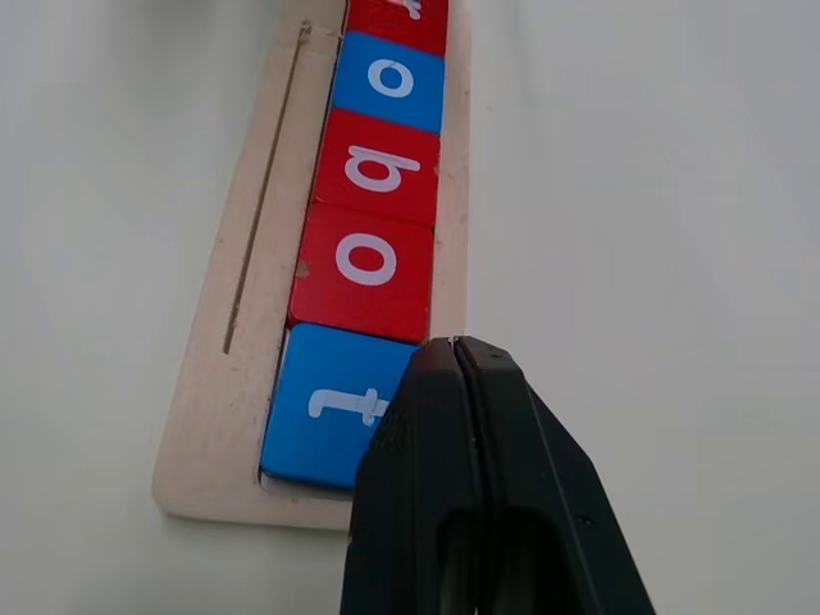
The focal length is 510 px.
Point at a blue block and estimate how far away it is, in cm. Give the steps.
Pixel: (340, 377)
Edge pixels: (316, 482), (355, 334)
Size in pixels = sqrt((355 - 316)**2 + (482 - 334)**2) = 153 px
True size ~ 3.2 cm
Distance = focal length * true size / size in pixels = 510 * 3.2 / 153 = 10.7 cm
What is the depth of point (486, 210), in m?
0.15
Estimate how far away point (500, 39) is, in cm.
18.3
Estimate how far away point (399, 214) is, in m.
0.13
